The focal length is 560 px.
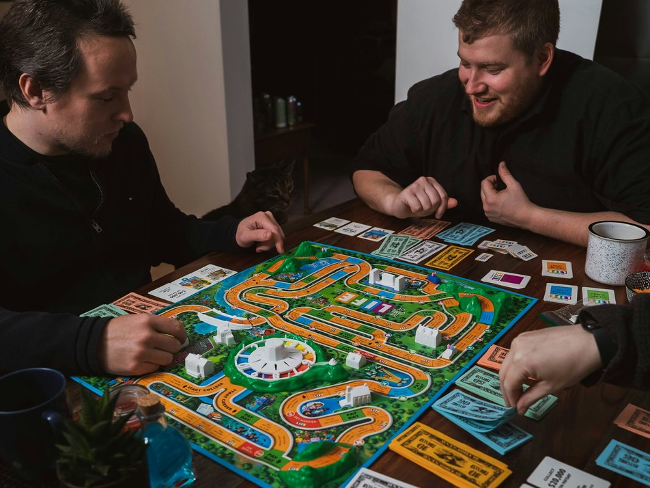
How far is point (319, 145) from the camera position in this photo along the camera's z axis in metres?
6.43

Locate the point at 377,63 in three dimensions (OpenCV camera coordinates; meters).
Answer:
(0.55, -1.88, 5.80)

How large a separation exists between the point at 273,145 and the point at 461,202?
2517 mm

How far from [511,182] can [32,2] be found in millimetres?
1354

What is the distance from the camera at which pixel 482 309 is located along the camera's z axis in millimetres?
1215

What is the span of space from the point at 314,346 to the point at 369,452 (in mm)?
286

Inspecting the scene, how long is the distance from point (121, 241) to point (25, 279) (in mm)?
274

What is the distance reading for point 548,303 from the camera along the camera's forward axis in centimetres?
125

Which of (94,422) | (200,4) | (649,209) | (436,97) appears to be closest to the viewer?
(94,422)

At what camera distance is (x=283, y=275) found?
1398 millimetres

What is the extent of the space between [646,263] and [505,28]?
765mm

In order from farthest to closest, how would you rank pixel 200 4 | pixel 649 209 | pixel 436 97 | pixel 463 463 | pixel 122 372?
1. pixel 200 4
2. pixel 436 97
3. pixel 649 209
4. pixel 122 372
5. pixel 463 463

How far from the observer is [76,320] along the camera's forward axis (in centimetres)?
107

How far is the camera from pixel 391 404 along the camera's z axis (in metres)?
0.91

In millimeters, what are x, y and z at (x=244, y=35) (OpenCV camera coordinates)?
(-485, -1263, 3364)

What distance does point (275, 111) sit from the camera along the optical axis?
4271 millimetres

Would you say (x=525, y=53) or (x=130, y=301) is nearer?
(x=130, y=301)

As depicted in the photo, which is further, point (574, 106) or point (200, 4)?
point (200, 4)

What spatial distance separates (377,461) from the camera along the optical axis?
799mm

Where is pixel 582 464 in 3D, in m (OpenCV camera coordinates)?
(0.37, 0.31, 0.79)

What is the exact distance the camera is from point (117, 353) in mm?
996

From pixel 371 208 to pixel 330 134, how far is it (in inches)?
178

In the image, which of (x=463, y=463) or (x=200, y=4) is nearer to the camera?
(x=463, y=463)
